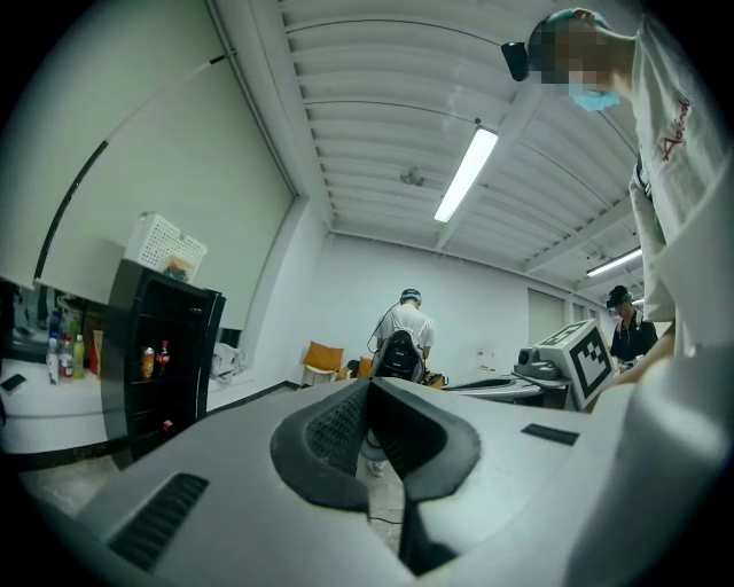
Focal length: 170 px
The estimated depth of pixel column 379, row 204 from the camera is 2.5 m.
Along the camera's viewing axis, pixel column 298, row 190 is 2.1 m out.
The estimated depth of pixel column 499, row 369 from the camera is 2.4 m.
Looking through the camera, pixel column 229, row 290 is about 1.4 m away.
Pixel column 250, row 287 and pixel column 358, row 200 differ in depth, and the closer of them is pixel column 250, row 287.
Pixel column 430, row 298 is at a depth of 2.8 m.
